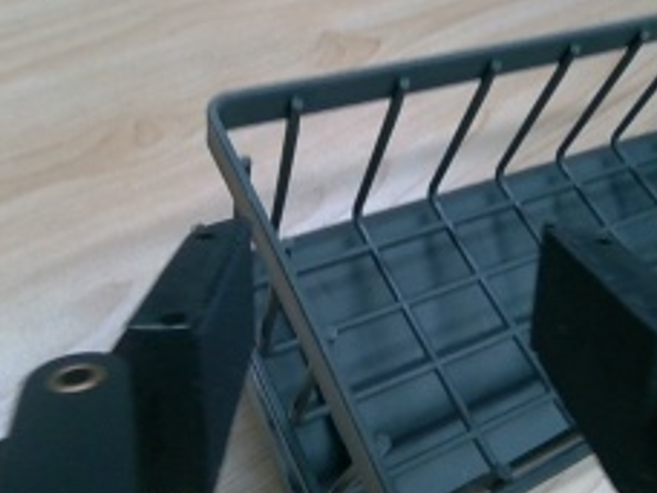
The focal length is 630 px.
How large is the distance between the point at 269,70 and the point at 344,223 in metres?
0.093

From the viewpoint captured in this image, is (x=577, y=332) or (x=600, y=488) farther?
(x=600, y=488)

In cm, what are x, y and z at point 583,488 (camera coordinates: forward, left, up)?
(20.4, -8.3, -7.9)

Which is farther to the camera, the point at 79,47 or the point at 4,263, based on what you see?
the point at 79,47

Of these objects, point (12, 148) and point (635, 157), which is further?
point (635, 157)

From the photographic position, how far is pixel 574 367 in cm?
8.8

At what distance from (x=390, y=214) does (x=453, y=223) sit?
0.080 feet

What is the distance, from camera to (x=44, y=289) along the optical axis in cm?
20.9

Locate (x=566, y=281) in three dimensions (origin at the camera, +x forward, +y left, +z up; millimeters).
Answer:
(89, -34, -5)

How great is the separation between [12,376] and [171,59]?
150 millimetres

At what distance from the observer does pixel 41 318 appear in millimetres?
203

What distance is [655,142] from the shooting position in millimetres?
285

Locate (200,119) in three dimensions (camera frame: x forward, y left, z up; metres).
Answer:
(0.260, 0.053, 0.053)

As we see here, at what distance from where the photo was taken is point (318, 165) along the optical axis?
25.8 cm

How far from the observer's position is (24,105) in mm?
247

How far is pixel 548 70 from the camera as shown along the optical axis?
0.318m

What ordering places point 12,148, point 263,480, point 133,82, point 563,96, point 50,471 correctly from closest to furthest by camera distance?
point 50,471 < point 263,480 < point 12,148 < point 133,82 < point 563,96

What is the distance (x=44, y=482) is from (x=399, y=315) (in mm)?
161

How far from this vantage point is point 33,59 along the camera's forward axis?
0.855 feet

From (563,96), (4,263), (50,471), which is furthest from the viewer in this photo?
(563,96)

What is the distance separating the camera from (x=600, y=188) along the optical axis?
265 mm

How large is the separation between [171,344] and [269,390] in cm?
11.2

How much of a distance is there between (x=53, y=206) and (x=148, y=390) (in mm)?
171
